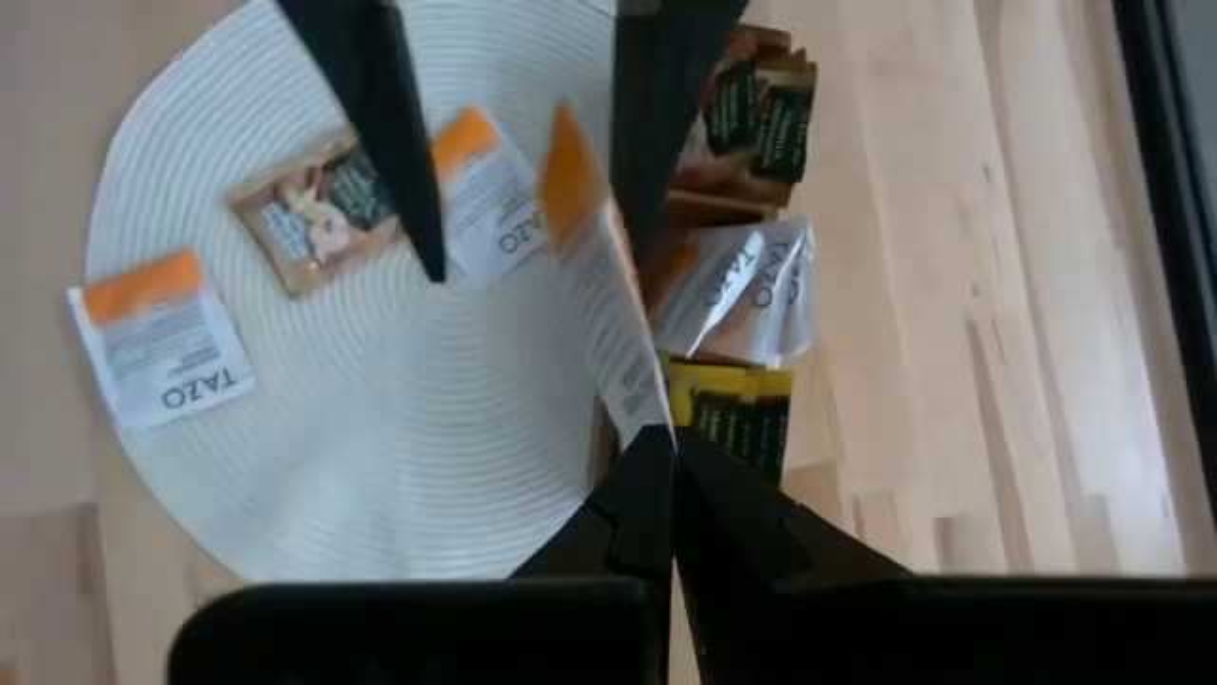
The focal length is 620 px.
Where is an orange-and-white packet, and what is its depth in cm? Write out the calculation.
Location: (162, 343)
Endpoints: (137, 269), (187, 413)
Size in pixels = √((187 - 137)² + (413 - 269)²) = 152 px
True size ≈ 7.8 cm
Depth = focal length × true size / size in pixels = 620 × 7.8 / 152 = 31.8 cm
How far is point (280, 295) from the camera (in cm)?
32.0
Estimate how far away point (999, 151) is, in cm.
37.8
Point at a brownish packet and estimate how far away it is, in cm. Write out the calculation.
Location: (314, 210)
Endpoints: (288, 162), (350, 270)
Size in pixels = √((350 - 288)² + (270 - 162)²) = 125 px
True size ≈ 6.6 cm
Depth = focal length × true size / size in pixels = 620 × 6.6 / 125 = 32.7 cm
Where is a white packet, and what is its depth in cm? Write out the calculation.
Location: (487, 177)
Endpoints: (476, 108), (500, 276)
Size in pixels = √((500 - 476)² + (276 - 108)²) = 170 px
True size ≈ 9.3 cm
Depth = focal length × true size / size in pixels = 620 × 9.3 / 170 = 33.9 cm
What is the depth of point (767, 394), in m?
0.279
